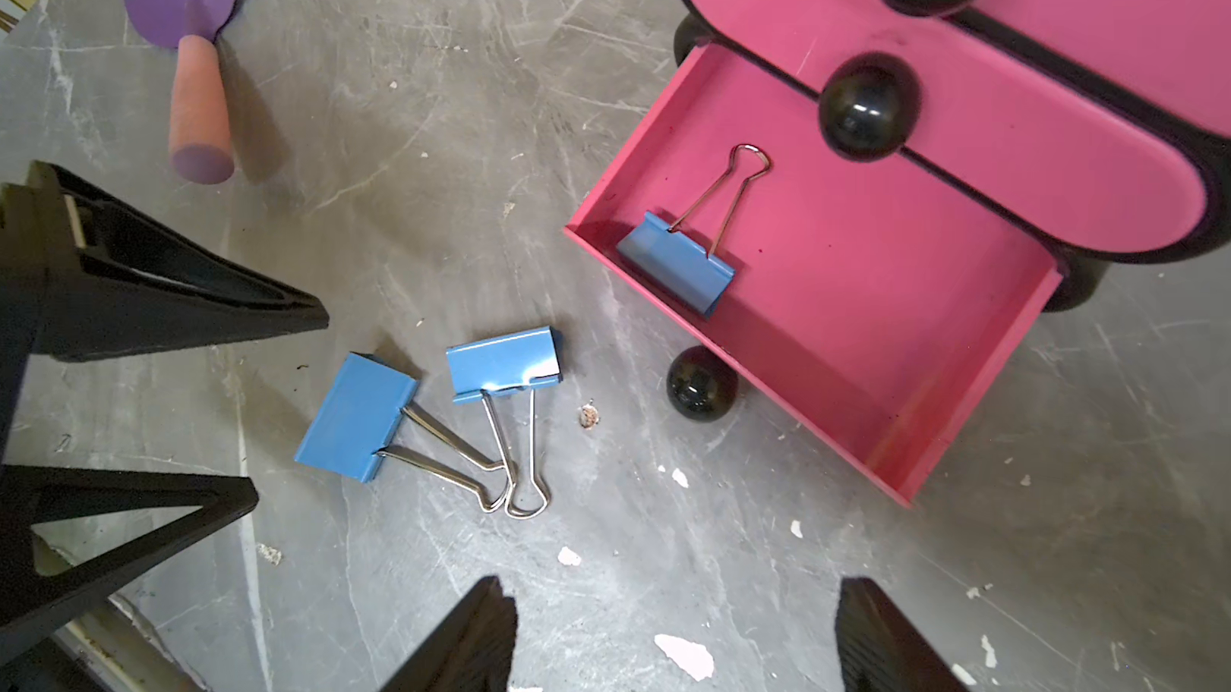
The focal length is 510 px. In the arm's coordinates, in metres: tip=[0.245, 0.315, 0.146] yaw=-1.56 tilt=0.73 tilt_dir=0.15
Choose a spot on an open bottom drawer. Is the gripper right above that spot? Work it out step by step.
Open bottom drawer: pixel (868, 312)
Going straight down, the gripper lands at: (703, 519)
Error right in the image ≈ 0.076 m
Error up in the image ≈ 0.085 m
Image right, in the arm's axes = (cos(yaw), sin(yaw)) = (cos(-1.56), sin(-1.56)) = (0.011, -1.000)
Image up, in the arm's axes = (-sin(yaw), cos(yaw)) = (1.000, 0.011)
Move = error right × image right + error up × image up = 0.076 × (0.011, -1.000) + 0.085 × (1.000, 0.011) = (0.086, -0.075) m
Goal = tip + move = (0.245, 0.315) + (0.086, -0.075) = (0.331, 0.240) m
Distance to move = √(0.086² + (-0.075)²) = 0.114 m
Lined up (within 0.02 m)? 0.114 ≥ 0.02, so no
